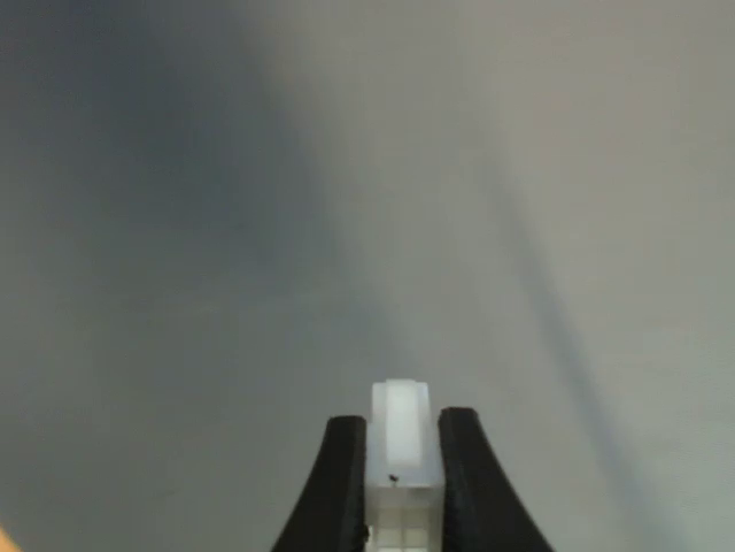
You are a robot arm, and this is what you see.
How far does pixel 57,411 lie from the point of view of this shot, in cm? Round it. 18 centimeters.
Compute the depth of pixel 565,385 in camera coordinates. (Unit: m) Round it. 0.18 meters.
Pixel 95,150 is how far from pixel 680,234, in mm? 132 millimeters.
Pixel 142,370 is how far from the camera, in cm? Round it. 18 centimeters.
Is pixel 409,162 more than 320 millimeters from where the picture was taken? No.
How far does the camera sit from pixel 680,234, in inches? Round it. 6 inches.
